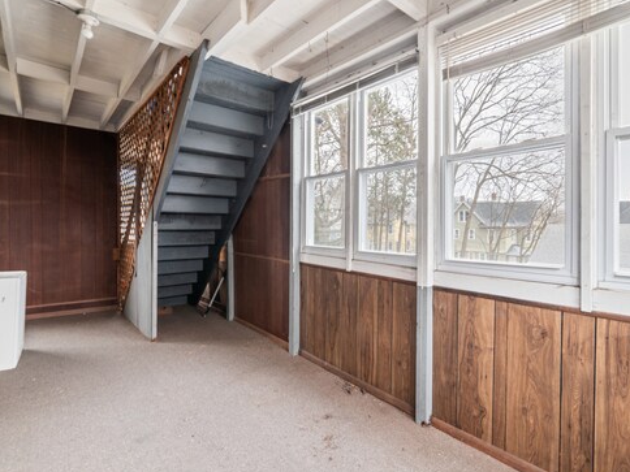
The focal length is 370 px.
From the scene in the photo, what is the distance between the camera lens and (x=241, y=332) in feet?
13.8

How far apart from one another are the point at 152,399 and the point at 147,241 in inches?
72.5

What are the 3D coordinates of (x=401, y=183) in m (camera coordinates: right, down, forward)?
(0.61, -0.36, 2.53)

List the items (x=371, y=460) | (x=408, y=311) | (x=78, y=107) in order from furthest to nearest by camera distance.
(x=78, y=107) → (x=408, y=311) → (x=371, y=460)

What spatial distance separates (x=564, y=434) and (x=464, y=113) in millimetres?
1762

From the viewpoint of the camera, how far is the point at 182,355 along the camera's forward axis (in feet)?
11.5

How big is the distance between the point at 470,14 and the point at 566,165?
1035 mm

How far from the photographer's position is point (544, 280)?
1.69m

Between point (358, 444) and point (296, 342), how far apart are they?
1.50 meters

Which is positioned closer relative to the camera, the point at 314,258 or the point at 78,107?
the point at 314,258

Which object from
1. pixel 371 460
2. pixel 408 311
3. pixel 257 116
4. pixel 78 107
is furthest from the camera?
pixel 78 107

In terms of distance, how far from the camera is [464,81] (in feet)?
7.06

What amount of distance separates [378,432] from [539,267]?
1.31 meters

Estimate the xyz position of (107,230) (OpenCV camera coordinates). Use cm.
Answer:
(-288, -6, 554)

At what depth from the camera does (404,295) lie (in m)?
2.41

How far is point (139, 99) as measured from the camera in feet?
14.1

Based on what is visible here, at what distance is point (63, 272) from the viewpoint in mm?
5261

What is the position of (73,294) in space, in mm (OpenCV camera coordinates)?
(-3196, 793, 5309)

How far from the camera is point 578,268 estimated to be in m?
1.58

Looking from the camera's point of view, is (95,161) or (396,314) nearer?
(396,314)

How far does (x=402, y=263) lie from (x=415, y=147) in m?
0.77

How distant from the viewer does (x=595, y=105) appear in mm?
1542

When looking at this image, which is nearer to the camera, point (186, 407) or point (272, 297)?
point (186, 407)
